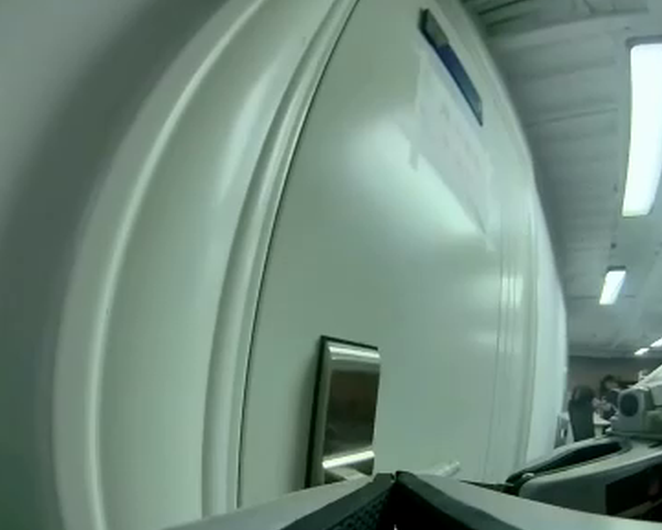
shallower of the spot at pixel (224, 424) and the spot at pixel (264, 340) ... The spot at pixel (224, 424).
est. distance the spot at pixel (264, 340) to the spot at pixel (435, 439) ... 30 centimeters.
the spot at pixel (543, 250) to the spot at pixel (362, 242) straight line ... 160 centimeters.
